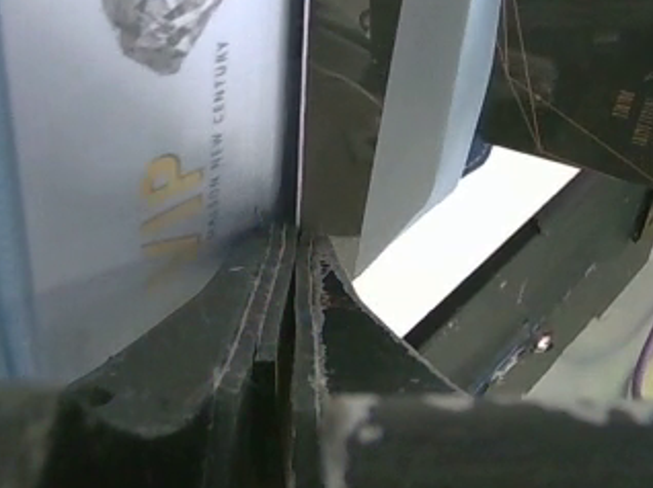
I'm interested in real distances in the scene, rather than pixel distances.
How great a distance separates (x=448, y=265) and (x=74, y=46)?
0.177 m

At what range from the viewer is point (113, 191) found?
0.371 feet

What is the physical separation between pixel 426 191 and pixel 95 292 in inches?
3.65

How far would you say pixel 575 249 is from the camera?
0.354 meters

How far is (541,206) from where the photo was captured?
11.69 inches

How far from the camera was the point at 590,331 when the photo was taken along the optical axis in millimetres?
464

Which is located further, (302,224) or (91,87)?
(302,224)

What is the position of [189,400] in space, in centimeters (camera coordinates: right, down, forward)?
(-1.2, 1.4, 7.3)

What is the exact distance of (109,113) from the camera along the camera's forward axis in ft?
0.345

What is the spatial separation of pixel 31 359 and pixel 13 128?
1.56 inches

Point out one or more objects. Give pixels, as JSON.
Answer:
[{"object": "clear sleeve", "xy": [66, 64]}]

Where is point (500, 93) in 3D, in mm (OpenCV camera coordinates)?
(41, -37, 192)

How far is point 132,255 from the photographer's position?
0.404ft

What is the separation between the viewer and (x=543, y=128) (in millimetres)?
194

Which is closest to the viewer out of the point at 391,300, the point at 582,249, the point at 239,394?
the point at 239,394

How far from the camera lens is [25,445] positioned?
0.034 m

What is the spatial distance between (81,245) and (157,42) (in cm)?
3.1
